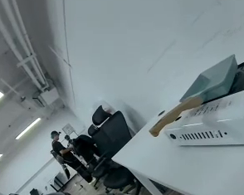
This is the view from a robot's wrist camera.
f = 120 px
Which object, the point at x=143, y=110 or the white boxy stove at x=222, y=128, has more distance to the camera?
1) the point at x=143, y=110 2) the white boxy stove at x=222, y=128
1
dist the white boxy stove at x=222, y=128 to the point at x=177, y=123?
1) 26.3 cm 2) 13.4 cm
2
Who's farther from the camera here, the point at x=129, y=68 or the point at x=193, y=169?
1) the point at x=193, y=169 2) the point at x=129, y=68
2
How much distance separates the camera from the point at x=177, y=123?
1) 17.8 cm 2) 68.8 cm 3) 35.0 cm
3
The point at x=129, y=68 and the point at x=193, y=169: distance?
1) 447.3 cm 2) 263.7 cm 3) 91.6 cm 4) 155.4 cm
3
